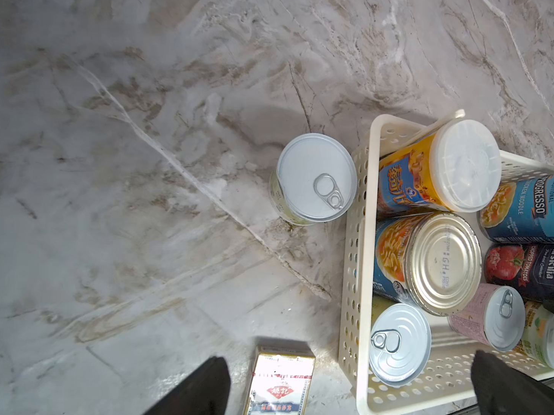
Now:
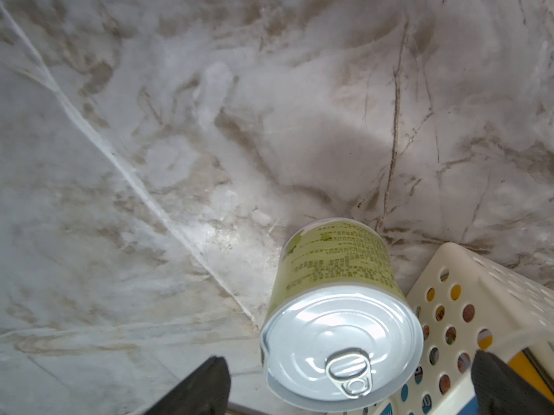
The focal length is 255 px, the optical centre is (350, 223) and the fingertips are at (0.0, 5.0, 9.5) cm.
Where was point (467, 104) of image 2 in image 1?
[328, 88]
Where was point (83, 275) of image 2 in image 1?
[140, 242]
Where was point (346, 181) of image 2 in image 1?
[289, 134]
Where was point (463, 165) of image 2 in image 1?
[340, 114]
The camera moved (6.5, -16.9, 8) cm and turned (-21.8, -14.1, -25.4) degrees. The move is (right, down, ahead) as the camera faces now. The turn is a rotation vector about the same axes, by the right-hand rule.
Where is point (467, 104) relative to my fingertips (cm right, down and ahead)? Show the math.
Match in image 1: (328, 88)
Lens distortion: small, but non-square pixels can throw off triangulation
Depth by eye ≈ 13.3 cm
Right of the camera ≈ 6.1 cm
Down from the camera ≈ -5.9 cm
Offset = (right, down, depth) - fingertips = (6.1, -5.9, 13.3) - (0.0, 5.0, 9.5) = (6.1, -10.9, 3.8) cm
If I closed now, would that point be between the fingertips? no
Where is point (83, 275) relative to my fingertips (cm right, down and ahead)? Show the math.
Match in image 1: (140, 242)
Lens distortion: small
Without the rotation = (140, 242) rotated by (21.8, 14.1, 25.4) degrees = (244, 73)
Parallax in y = 73 - 275 = -202 px
Pixels from centre = 73 - 223 = -150 px
Depth = (focal length · move down - pixels from centre · move ahead) / parallax = (255 · (-16.9) - (-150) · 8) / (-202) = (-4309.5 - (-1200)) / (-202) = -3109.5 / (-202) = 15.4 cm
Right of the camera ≈ -16.1 cm
Down from the camera ≈ 2.9 cm
Offset = (right, down, depth) - fingertips = (-16.1, 2.9, 15.4) - (0.0, 5.0, 9.5) = (-16.1, -2.1, 5.9) cm
If I closed now, would that point be between the fingertips? no
